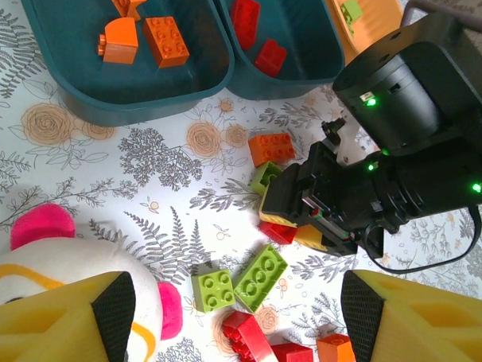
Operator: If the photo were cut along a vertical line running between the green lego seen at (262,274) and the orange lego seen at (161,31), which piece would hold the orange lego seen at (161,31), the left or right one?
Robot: left
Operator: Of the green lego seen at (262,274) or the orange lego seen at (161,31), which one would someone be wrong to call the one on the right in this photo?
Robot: the orange lego
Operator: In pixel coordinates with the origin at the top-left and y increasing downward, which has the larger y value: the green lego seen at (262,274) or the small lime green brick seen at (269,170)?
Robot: the green lego
